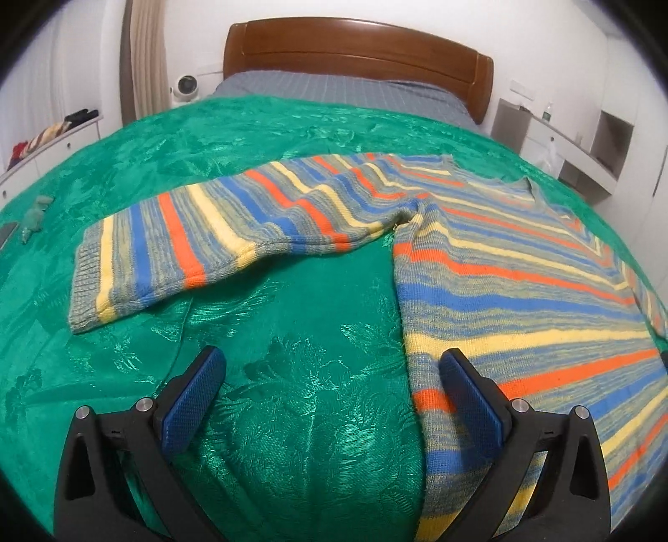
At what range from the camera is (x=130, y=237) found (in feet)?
0.41

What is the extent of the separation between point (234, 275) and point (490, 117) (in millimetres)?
2076

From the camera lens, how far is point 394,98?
3.317ft

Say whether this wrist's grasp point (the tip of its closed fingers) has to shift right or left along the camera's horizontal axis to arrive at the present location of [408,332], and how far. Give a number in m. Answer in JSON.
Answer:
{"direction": "right", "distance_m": 0.034}

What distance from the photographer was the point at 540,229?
20.1cm

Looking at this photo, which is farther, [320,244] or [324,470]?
[320,244]

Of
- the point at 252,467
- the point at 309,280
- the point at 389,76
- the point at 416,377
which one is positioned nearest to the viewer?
the point at 252,467

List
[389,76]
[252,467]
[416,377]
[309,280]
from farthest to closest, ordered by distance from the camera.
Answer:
[389,76] → [309,280] → [416,377] → [252,467]

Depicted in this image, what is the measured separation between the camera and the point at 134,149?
260mm

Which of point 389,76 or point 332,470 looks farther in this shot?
point 389,76

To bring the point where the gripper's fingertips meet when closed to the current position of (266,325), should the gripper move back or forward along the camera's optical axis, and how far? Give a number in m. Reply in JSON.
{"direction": "back", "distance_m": 0.025}

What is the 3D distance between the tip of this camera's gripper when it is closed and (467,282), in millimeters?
84

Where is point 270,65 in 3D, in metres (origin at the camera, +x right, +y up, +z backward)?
(-0.376, 1.313, -1.167)

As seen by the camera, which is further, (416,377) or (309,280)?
(309,280)

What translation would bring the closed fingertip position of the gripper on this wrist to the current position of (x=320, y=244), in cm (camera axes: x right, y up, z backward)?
(-0.6, 5.2, -0.6)

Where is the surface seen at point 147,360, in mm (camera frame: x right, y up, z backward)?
(-77, -35, -83)

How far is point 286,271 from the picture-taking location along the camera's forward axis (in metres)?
0.13

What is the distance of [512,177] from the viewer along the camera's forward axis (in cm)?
36.4

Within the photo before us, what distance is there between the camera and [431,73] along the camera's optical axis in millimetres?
1127

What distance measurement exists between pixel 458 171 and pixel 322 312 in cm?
29.0

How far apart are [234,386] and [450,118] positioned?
1319mm

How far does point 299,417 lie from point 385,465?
0.118ft

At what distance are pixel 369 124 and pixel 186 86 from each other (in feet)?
5.72

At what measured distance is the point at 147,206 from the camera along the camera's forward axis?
5.97 inches

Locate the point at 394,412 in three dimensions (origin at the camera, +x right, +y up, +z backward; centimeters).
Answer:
(2.4, -5.2, -8.6)

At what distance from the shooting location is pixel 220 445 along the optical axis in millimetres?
70

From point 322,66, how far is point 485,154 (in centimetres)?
126.3
